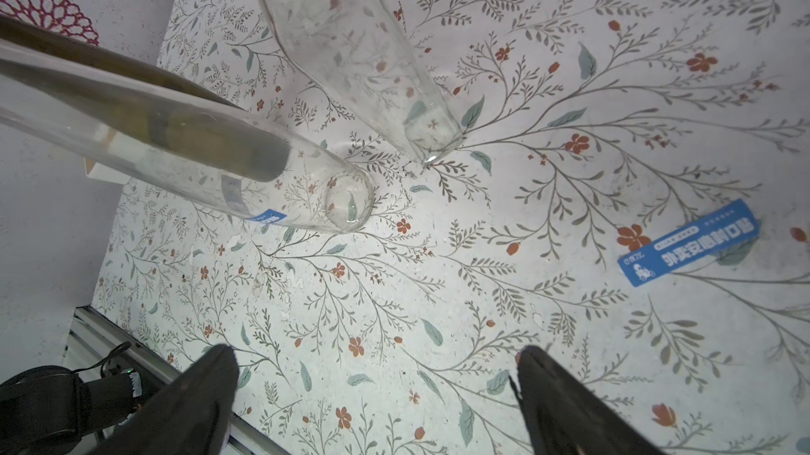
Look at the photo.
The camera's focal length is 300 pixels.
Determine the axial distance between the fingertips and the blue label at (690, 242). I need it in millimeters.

106 millimeters.

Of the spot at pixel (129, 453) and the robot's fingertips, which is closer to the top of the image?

The robot's fingertips.

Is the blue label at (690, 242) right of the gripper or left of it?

Right.

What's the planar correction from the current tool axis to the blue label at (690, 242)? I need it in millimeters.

210 millimeters to the right and 30 millimeters down.

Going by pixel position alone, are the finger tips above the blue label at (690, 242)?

No.

